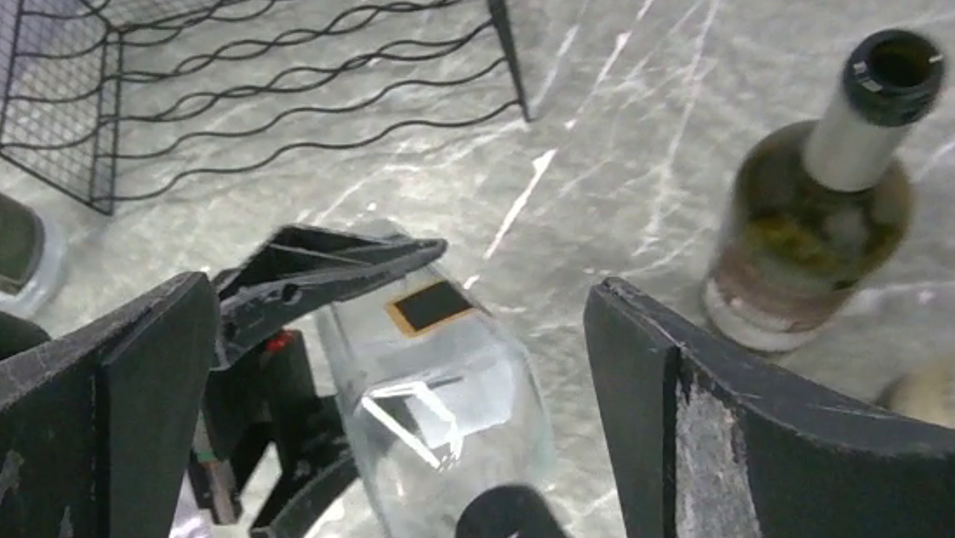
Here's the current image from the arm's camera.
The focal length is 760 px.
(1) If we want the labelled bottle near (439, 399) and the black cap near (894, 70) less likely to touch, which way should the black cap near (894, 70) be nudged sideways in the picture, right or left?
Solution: Right.
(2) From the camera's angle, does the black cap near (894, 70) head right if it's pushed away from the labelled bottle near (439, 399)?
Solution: Yes.
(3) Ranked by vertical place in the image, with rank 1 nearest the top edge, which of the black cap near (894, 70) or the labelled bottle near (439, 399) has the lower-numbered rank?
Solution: The black cap.
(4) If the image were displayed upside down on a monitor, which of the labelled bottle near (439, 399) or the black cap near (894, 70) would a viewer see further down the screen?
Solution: The black cap.
